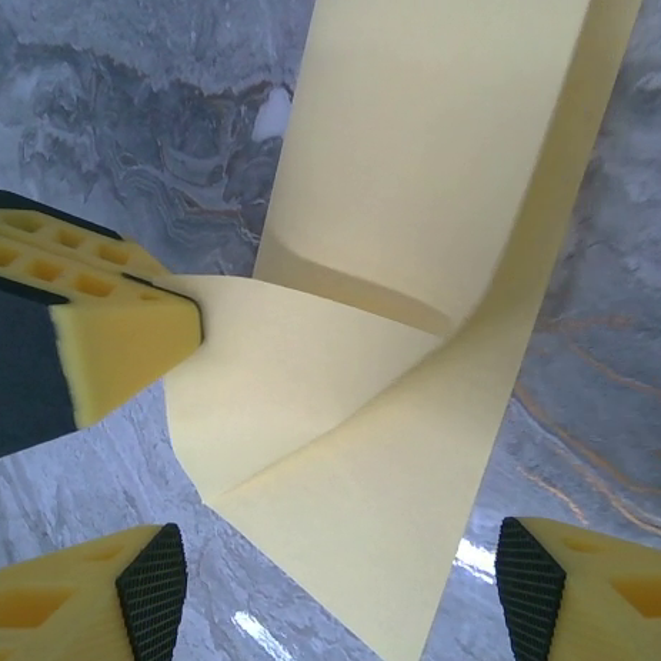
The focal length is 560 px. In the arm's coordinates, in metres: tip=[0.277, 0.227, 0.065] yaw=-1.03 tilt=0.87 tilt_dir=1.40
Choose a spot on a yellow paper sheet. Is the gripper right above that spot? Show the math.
Yellow paper sheet: at (423, 156)
Going straight down, the gripper lands at: (485, 495)
Offset right in the image ≈ -0.013 m
Offset up in the image ≈ 0.086 m
Image right, in the arm's axes = (cos(yaw), sin(yaw)) = (cos(-1.03), sin(-1.03)) = (0.515, -0.857)
Image up, in the arm's axes = (-sin(yaw), cos(yaw)) = (0.857, 0.515)
Move = offset right · image right + offset up · image up = -0.013 · (0.515, -0.857) + 0.086 · (0.857, 0.515) = (0.067, 0.055) m
Target = tip + move = (0.277, 0.227) + (0.067, 0.055) = (0.344, 0.282) m
Length of the move = √(0.067² + 0.055²) = 0.087 m
Lined up (within 0.02 m)? 0.087 ≥ 0.02, so no
